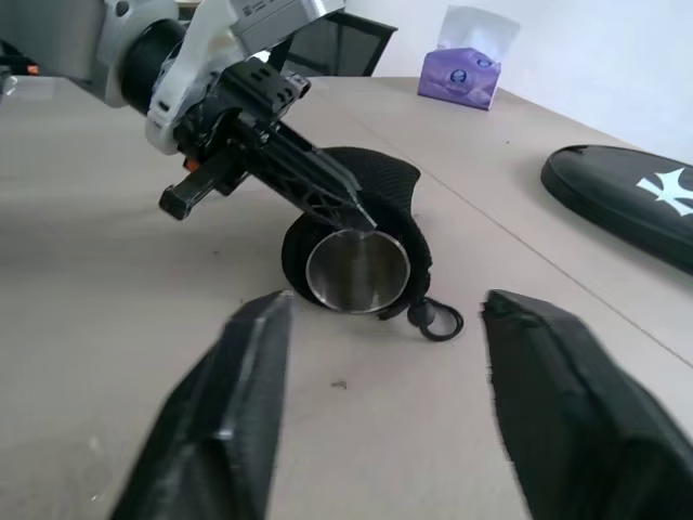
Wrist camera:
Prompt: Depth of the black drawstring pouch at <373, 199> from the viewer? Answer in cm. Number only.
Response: 22.8

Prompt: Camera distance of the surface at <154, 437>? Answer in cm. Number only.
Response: 6.0

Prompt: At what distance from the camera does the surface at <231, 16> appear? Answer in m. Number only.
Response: 0.189

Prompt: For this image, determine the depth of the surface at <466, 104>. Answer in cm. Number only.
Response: 67.1

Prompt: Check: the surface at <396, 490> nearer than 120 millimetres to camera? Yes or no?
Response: No

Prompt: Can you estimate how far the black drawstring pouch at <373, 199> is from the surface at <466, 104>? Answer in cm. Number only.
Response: 52.4

